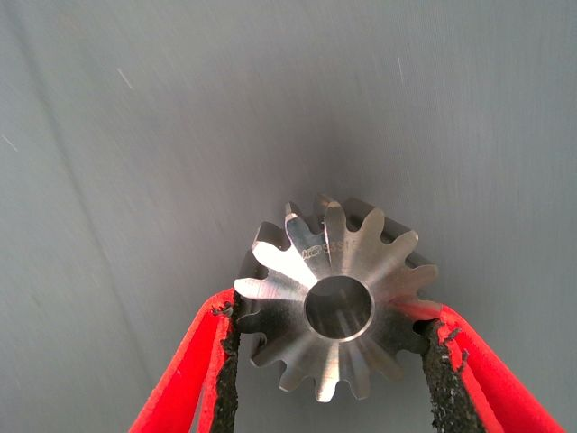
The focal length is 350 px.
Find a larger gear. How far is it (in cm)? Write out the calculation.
Location: (335, 302)
Edge pixels: (244, 264), (415, 333)
Apparent size = √((415 − 244)² + (333 − 264)²) = 184 px
Real size ≈ 4.4 cm
Distance from the camera = focal length × real size / apparent size = 350 × 4.4 / 184 = 8.4 cm
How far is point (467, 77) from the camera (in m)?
0.137
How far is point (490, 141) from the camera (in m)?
0.143
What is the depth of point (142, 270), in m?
0.144
